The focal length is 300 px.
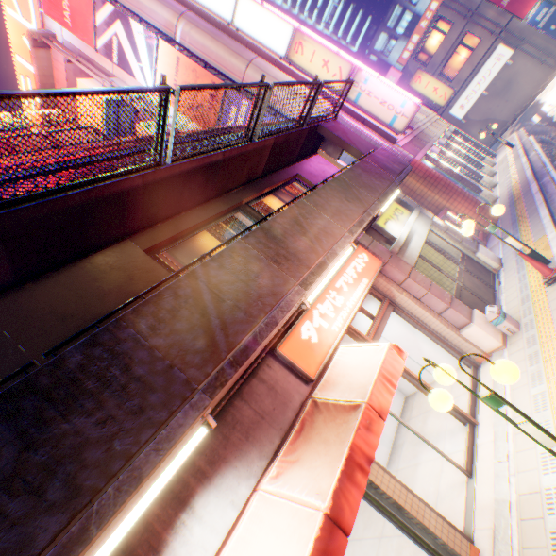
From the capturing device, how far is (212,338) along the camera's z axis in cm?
318

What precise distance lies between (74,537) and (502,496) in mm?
5553

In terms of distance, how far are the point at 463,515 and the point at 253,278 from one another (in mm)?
5127

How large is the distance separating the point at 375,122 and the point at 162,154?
1423cm

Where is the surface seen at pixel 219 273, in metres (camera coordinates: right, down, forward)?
(-0.73, -0.06, 3.81)

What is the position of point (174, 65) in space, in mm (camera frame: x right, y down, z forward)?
(-5287, -10824, 15772)

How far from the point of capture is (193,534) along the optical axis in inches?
115

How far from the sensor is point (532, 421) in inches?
137

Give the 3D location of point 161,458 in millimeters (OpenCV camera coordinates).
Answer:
(-912, 1422, 2349)

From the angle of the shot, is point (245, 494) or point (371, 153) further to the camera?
point (371, 153)

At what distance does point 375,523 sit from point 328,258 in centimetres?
608

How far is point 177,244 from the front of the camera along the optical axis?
5.96 metres

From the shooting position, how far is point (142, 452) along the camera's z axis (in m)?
2.32

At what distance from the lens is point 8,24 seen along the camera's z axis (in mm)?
21769

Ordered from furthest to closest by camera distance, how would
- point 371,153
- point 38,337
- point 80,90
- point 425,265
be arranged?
point 425,265, point 371,153, point 38,337, point 80,90

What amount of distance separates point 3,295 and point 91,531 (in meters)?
3.41

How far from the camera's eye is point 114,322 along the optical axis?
2.90 meters

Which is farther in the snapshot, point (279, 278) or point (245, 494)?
point (279, 278)

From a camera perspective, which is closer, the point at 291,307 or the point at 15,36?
the point at 291,307

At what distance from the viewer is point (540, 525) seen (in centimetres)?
375

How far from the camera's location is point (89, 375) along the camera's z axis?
2.53 metres

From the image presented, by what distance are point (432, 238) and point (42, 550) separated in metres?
11.1

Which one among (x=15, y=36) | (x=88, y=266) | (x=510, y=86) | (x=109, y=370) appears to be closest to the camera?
(x=109, y=370)
